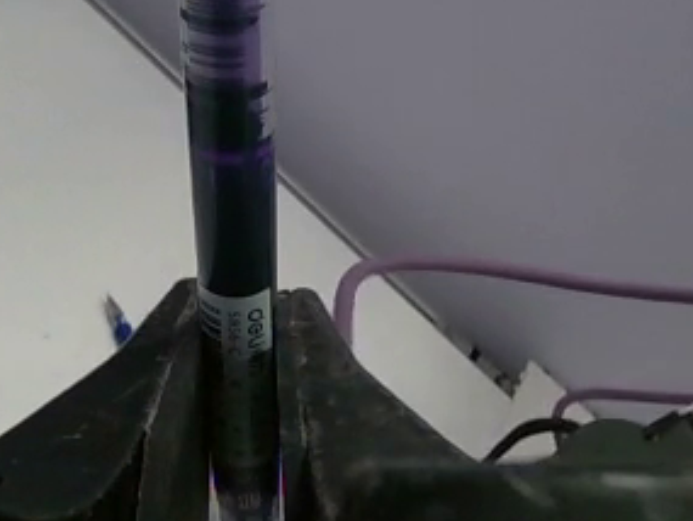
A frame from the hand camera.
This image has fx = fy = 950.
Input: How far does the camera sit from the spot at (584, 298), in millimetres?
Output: roughly 821 millimetres
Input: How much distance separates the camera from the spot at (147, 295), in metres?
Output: roughly 0.608 metres
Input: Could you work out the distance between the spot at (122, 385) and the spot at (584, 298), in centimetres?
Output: roughly 75.6 centimetres
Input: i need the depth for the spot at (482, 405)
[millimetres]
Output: roughly 775 millimetres
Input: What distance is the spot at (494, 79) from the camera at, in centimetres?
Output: roughly 77.4 centimetres
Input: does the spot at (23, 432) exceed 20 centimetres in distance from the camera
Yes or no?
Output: no
